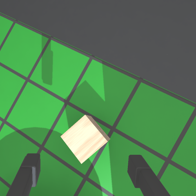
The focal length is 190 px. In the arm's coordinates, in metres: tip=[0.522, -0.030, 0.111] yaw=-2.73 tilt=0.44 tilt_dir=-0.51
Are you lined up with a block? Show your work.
Block: pixel (85, 138)
Where the gripper would land: (95, 152)
Offset right in the picture ≈ -0.004 m
Offset up in the picture ≈ 0.017 m
Picture right, in the arm's axes = (cos(yaw), sin(yaw)) = (cos(-2.73), sin(-2.73)) = (-0.916, -0.400)
Picture up, in the arm's axes = (-sin(yaw), cos(yaw)) = (0.400, -0.916)
Move = offset right × picture right + offset up × picture up = -0.004 × (-0.916, -0.400) + 0.017 × (0.400, -0.916) = (0.010, -0.014) m
Goal = tip + move = (0.522, -0.030) + (0.010, -0.014) = (0.532, -0.044) m
Distance to move = √(0.010² + (-0.014)²) = 0.017 m
Lined up (within 0.02 m)? 0.017 < 0.02, so yes
